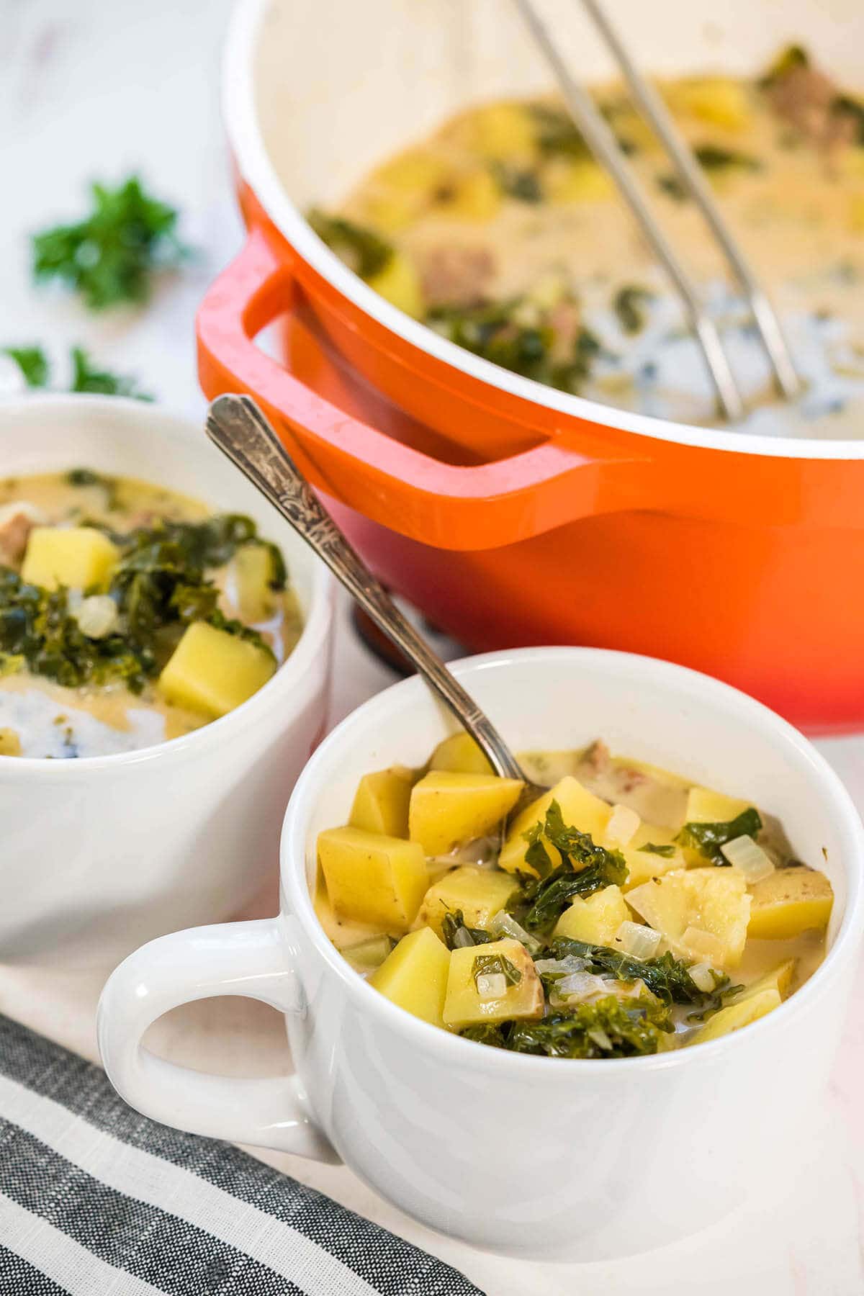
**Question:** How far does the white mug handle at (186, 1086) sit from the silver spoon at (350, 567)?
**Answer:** Around 4 inches.

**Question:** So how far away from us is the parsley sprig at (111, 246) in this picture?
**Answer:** Maybe 26 inches.

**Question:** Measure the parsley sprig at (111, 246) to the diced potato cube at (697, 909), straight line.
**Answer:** Looks like 12 inches.

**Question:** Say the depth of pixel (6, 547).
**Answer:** 20 inches or so.

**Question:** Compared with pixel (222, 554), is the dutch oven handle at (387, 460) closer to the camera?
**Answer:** yes

